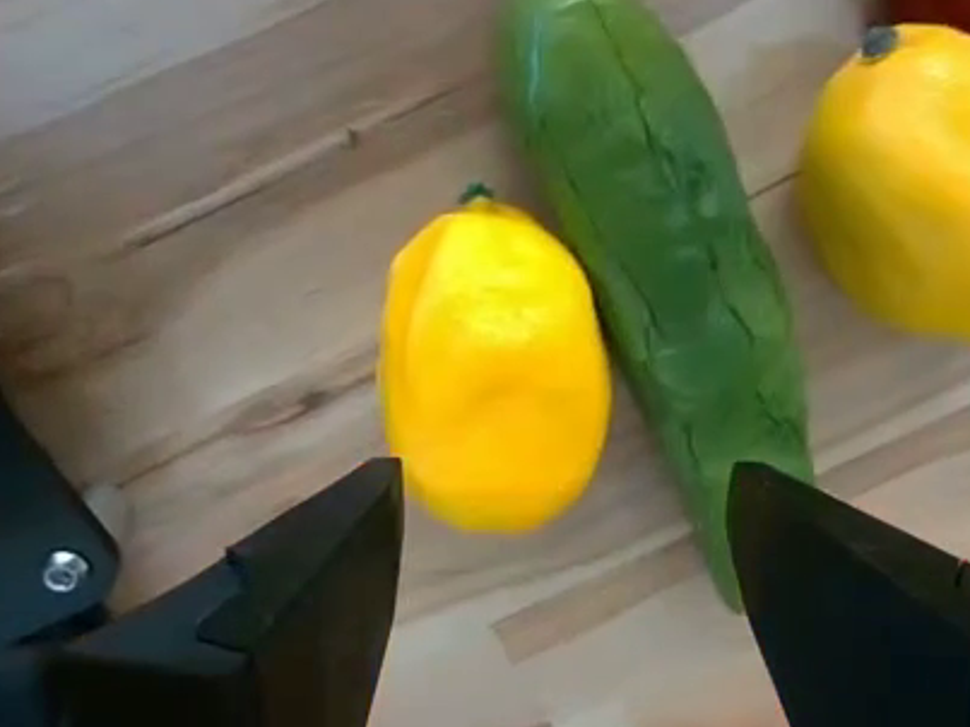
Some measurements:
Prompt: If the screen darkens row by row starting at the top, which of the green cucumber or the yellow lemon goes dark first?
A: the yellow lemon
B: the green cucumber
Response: B

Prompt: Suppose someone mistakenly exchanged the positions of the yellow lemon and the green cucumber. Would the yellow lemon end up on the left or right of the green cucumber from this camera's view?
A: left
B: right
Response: B

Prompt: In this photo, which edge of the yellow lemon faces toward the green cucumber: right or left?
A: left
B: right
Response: B

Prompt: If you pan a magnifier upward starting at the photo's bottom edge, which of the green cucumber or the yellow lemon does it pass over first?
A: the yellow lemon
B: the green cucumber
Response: A

